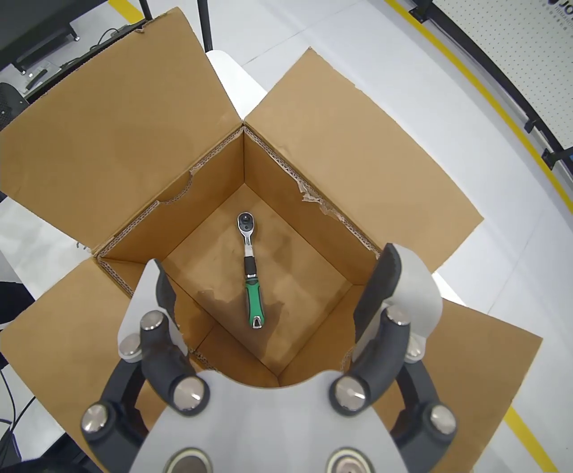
Depth reading at the open cardboard box located at (290, 214) in inches?
About 14.8 inches

In this photo, does the spot at pixel (488, 185) lie less than 21 inches from the point the shot was taken from? Write 1 for yes and 0 for no.
0

Is the spot at pixel (449, 80) further away from the camera than the spot at pixel (47, 374)? Write 1 for yes and 0 for no.
1

Is the spot at pixel (384, 275) out past 5.9 inches from the camera? Write 1 for yes and 0 for no.
0

Distance from camera to the spot at pixel (426, 20) minus distance to the spot at pixel (242, 70): what is it in inches?
About 40.6 inches

Work out how far the spot at pixel (348, 49) is from the camera's viewpoint. In inches, please.
About 52.6 inches

